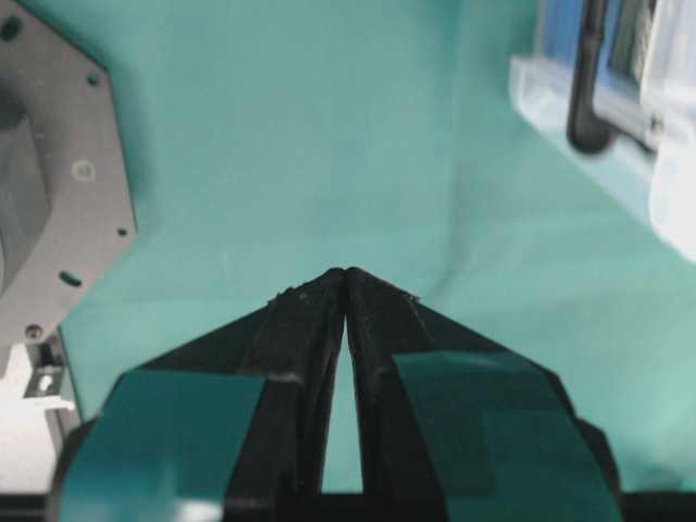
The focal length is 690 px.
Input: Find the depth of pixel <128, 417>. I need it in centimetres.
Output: 8.0 cm
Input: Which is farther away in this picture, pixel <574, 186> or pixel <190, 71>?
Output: pixel <574, 186>
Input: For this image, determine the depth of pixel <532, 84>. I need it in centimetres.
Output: 35.6 cm
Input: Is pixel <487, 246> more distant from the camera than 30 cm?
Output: yes
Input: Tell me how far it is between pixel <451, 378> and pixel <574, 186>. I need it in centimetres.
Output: 34.9 cm
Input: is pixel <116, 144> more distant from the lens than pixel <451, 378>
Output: yes
